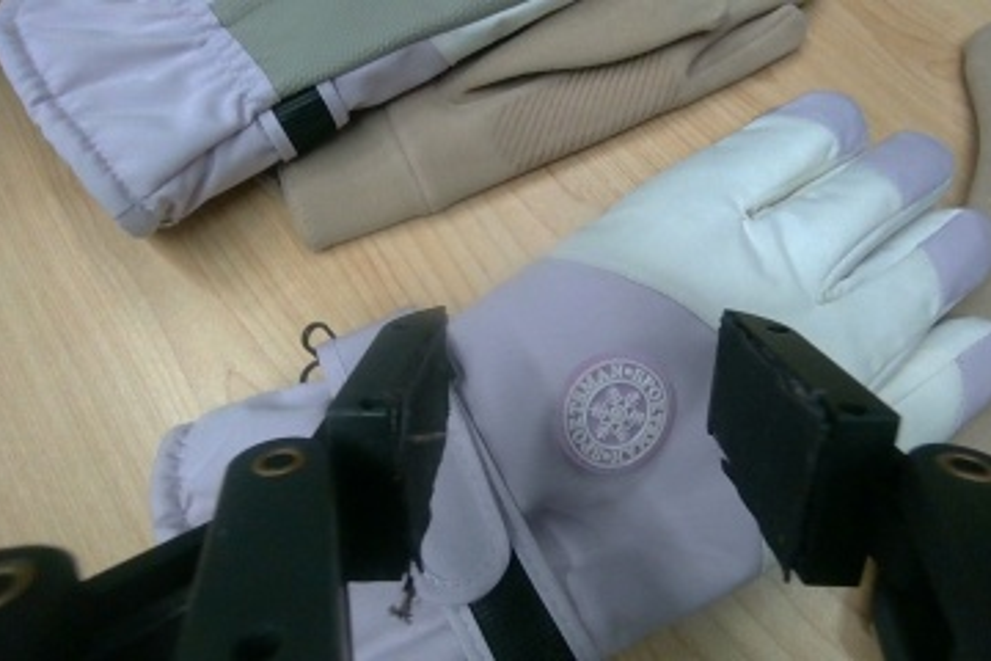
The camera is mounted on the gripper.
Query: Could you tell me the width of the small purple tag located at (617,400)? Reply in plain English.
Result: Best guess: 2.5 centimetres.
